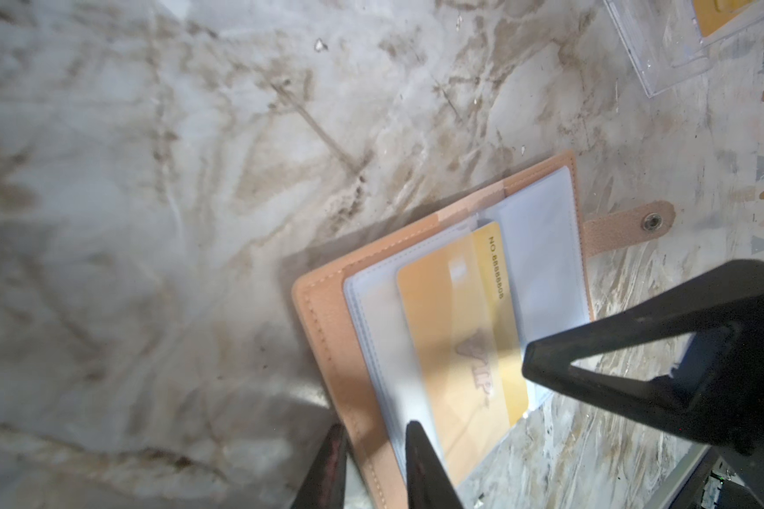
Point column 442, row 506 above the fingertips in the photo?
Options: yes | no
no
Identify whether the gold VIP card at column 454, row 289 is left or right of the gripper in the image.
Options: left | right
right
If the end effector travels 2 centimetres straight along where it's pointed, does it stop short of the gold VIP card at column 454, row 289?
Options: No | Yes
Yes
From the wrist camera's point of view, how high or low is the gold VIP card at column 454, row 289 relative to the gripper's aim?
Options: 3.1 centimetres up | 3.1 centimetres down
3.1 centimetres up
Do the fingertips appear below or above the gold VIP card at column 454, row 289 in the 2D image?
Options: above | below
below
